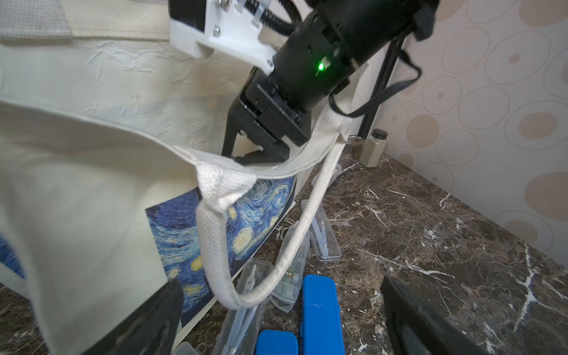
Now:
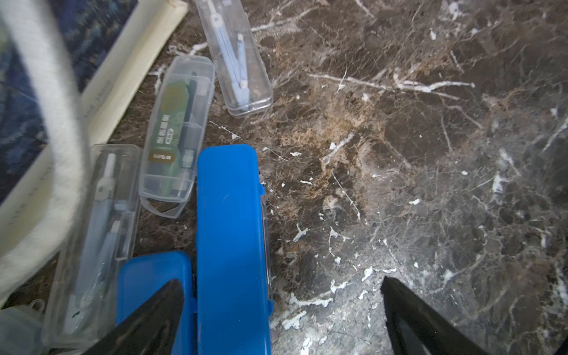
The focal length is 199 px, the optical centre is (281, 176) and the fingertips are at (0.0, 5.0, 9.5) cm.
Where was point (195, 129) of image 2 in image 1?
[301, 263]
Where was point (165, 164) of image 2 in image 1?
[286, 277]
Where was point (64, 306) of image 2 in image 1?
[221, 351]
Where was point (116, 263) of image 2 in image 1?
[255, 331]
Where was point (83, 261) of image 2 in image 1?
[233, 326]
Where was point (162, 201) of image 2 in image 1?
[279, 299]
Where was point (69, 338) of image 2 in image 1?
out of view
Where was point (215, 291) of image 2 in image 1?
out of view
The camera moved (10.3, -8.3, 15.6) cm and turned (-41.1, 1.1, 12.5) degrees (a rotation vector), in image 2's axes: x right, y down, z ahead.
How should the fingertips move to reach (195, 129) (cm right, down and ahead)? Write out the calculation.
Same point in image 1: (301, 263)
Lens distortion: small
Without the rotation = (301, 263) rotated by (41.1, -1.1, -12.5) degrees = (298, 109)
Disparity in x = 298 − 195 = 103 px
Pixels from centre = 298 − 281 = 17 px
Depth = (focal length × move right − pixels from centre × move ahead) ÷ disparity = (199 × 10.3 − 17 × 15.6) ÷ 103 = (2049.7 − 265.2) ÷ 103 = 1784.5 ÷ 103 = 17.3 cm
Right of the camera ≈ -7.5 cm
Down from the camera ≈ -3.8 cm
Offset = (right, down, depth) − fingertips = (-7.5, -3.8, 17.3) − (0.0, 5.0, 9.5) = (-7.5, -8.8, 7.8) cm
Between the fingers? no
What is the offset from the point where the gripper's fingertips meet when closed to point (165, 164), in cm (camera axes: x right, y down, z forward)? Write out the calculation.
Same point in image 1: (286, 277)
Lens distortion: small
Without the rotation = (286, 277) rotated by (41.1, -1.1, -12.5) degrees = (286, 124)
Disparity in x = 286 − 165 = 121 px
Pixels from centre = 286 − 281 = 5 px
Depth = (focal length × move right − pixels from centre × move ahead) ÷ disparity = (199 × 10.3 − 5 × 15.6) ÷ 121 = (2049.7 − 78) ÷ 121 = 1971.7 ÷ 121 = 16.3 cm
Right of the camera = (x − centre x) × depth ÷ focal length = (165 − 281) × 16.3 ÷ 199 = -9.5 cm
Down from the camera = (y − centre y) × depth ÷ focal length = (164 − 176) × 16.3 ÷ 199 = -1.0 cm
Offset = (right, down, depth) − fingertips = (-9.5, -1.0, 16.3) − (0.0, 5.0, 9.5) = (-9.5, -6.0, 6.8) cm
Between the fingers? no
